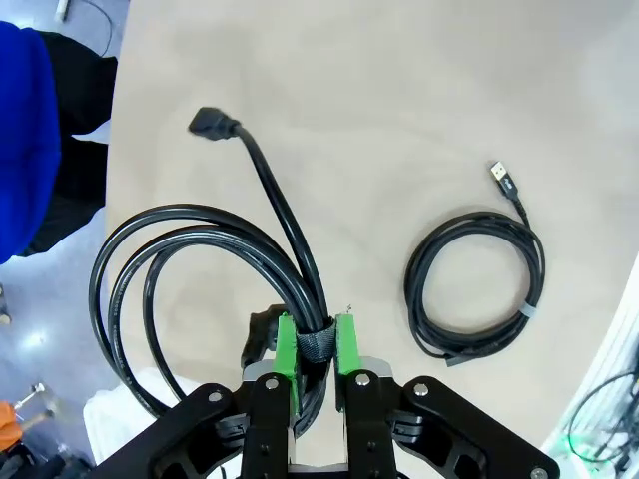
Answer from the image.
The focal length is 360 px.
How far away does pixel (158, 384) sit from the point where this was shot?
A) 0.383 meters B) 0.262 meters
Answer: A)
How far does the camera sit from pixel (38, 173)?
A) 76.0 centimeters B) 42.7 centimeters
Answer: B)
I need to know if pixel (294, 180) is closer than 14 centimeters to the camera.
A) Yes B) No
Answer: B)
